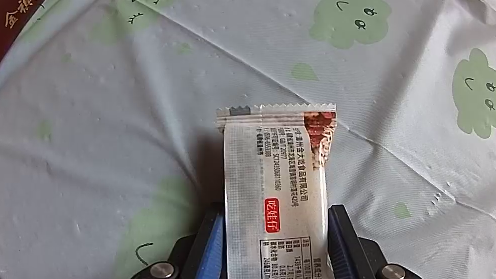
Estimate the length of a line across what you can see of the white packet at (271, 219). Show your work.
Physical size ≈ 3.6 cm
Edges: (226, 221), (326, 217)
Size in pixels = √((326 − 226)² + (221 − 217)²) = 100 px
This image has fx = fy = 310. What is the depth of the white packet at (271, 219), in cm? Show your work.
Depth = focal length × physical size ÷ size in pixels = 310 × 3.6 ÷ 100 = 11.2 cm
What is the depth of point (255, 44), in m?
0.16
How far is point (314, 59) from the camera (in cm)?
15.7
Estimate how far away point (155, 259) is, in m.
0.11
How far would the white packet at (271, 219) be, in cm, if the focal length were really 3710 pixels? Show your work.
Depth = focal length × physical size ÷ size in pixels = 3710 × 3.6 ÷ 100 = 133.6 cm
